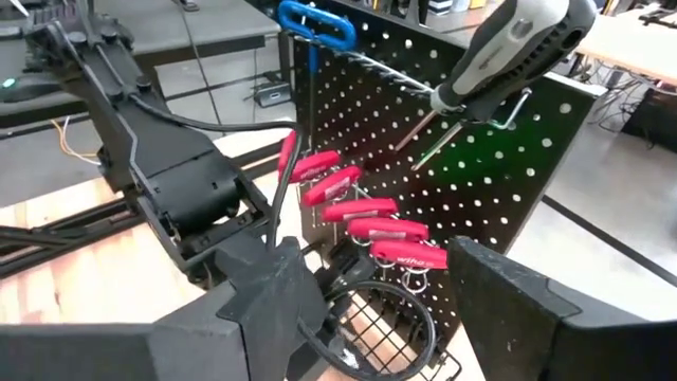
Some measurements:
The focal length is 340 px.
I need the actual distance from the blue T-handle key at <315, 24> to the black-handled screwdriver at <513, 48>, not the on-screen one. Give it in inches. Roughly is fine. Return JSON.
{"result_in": 8}
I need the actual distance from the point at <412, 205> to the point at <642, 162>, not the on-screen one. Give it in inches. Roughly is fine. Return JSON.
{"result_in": 106}
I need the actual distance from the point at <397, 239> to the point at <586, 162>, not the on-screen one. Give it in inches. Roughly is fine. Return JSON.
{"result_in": 97}
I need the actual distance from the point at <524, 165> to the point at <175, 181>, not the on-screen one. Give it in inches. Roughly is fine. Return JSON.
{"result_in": 10}
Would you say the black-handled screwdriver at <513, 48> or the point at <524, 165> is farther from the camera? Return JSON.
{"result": "point at <524, 165>"}
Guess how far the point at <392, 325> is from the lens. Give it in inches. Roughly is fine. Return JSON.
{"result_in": 20}
